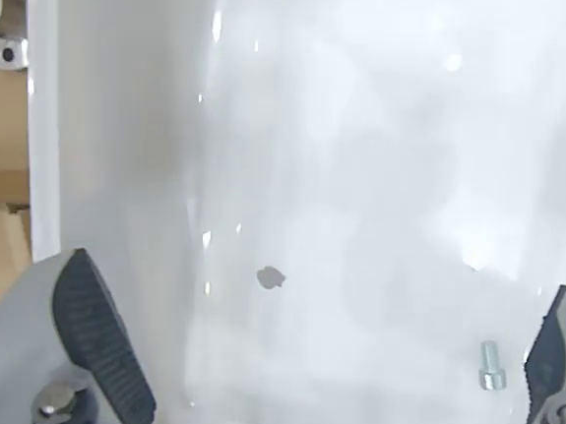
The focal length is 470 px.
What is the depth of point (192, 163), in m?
0.220
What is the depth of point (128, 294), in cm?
18.3
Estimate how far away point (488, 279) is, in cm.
21.6
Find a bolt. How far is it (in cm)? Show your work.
Pixel: (489, 366)
Endpoints: (492, 340), (492, 391)
Span in pixels = 391 − 340 = 51 px
Physical span ≈ 2.6 cm
Depth = focal length × physical span ÷ span in pixels = 470 × 2.6 ÷ 51 = 24.0 cm
